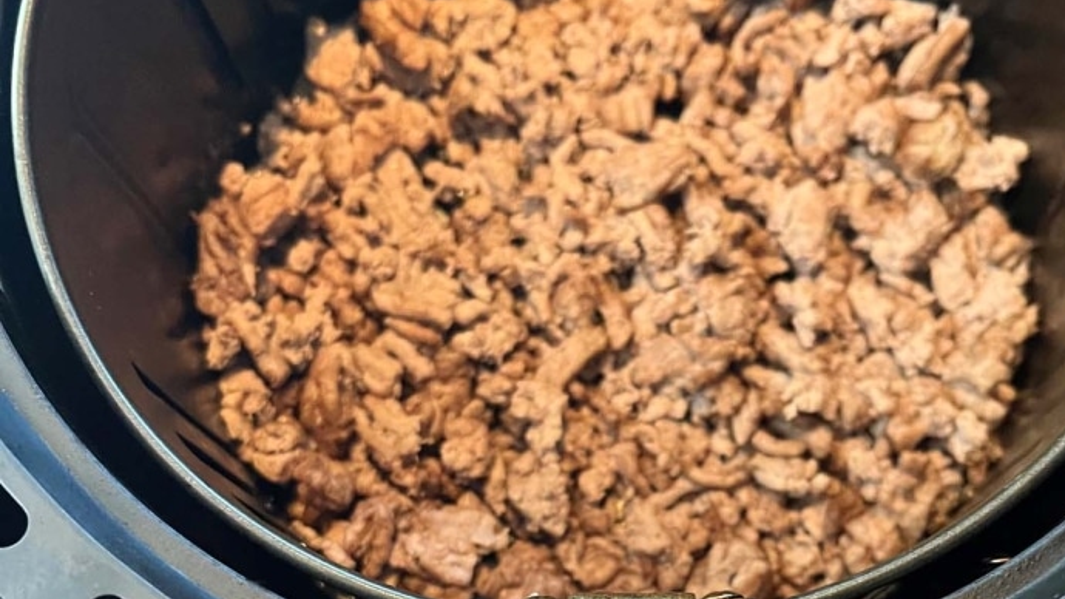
**Let me know the depth of the browned ground meat. Reply in plain English.**
Estimated at 39.7 cm.

